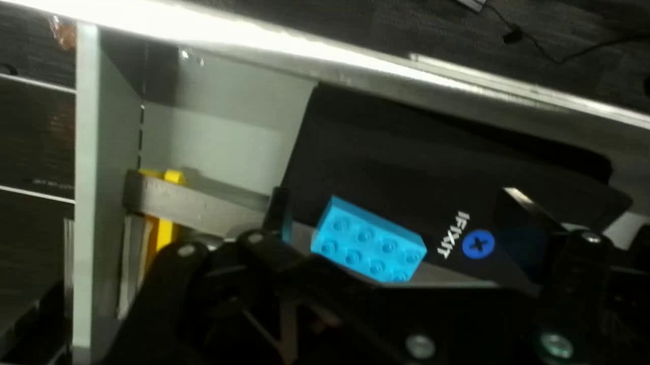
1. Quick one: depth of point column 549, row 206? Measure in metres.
Roughly 0.235m
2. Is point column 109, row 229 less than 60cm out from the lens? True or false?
True
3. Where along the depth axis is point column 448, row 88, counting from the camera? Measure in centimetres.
Roughly 17.9cm
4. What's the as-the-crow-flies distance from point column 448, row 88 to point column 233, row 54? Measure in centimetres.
Roughly 10.3cm
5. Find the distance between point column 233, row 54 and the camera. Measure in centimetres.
Roughly 17.2cm
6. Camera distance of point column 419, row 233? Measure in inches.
Roughly 9.7in
